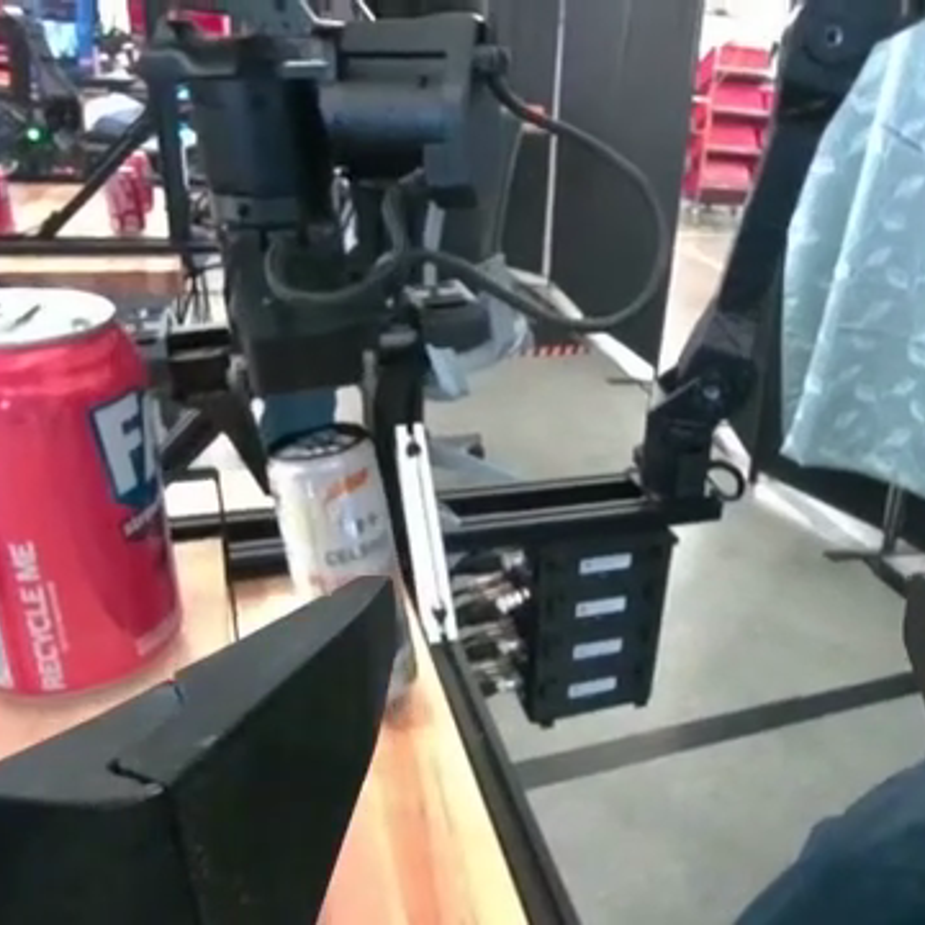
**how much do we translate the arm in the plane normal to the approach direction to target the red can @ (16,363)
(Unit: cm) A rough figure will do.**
left: 17, then up: 1

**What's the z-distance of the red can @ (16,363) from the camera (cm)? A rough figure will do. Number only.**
23

